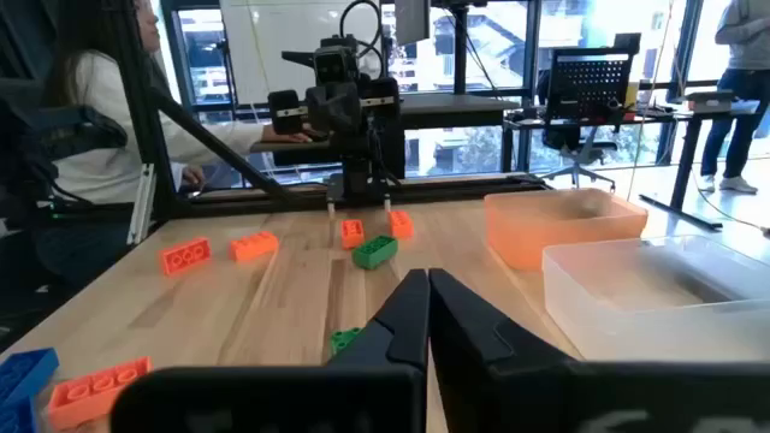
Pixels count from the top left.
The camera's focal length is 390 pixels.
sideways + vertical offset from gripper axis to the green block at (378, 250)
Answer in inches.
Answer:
Go 1.2 inches left and 6.7 inches down.
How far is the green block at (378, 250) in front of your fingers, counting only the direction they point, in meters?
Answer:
The green block at (378, 250): 0.376 meters.
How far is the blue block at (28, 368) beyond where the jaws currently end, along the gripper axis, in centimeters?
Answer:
Roughly 16.0 centimeters ahead of the tips.
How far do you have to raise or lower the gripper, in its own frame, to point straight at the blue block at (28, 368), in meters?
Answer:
Move 0.176 meters down.
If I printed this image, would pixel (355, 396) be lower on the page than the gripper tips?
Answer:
Yes.
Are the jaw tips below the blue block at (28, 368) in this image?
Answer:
No.
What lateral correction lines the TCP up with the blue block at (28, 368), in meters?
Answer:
0.315 meters left, more or less.
